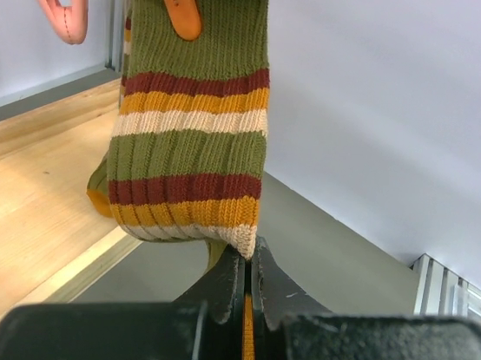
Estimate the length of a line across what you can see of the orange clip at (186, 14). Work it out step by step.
Actual size ≈ 1.3 cm
Edges: (169, 19), (198, 11)
Size in the image = √((198 - 169)² + (19 - 11)²) = 30 px
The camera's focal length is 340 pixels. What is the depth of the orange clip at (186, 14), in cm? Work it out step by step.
Distance from the camera = focal length · actual size / size in the image = 340 · 1.3 / 30 = 14.7 cm
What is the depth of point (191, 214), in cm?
12.7
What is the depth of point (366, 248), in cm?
58.0
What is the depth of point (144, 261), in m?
0.434
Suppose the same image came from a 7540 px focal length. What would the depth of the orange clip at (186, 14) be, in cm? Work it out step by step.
Distance from the camera = focal length · actual size / size in the image = 7540 · 1.3 / 30 = 326.7 cm
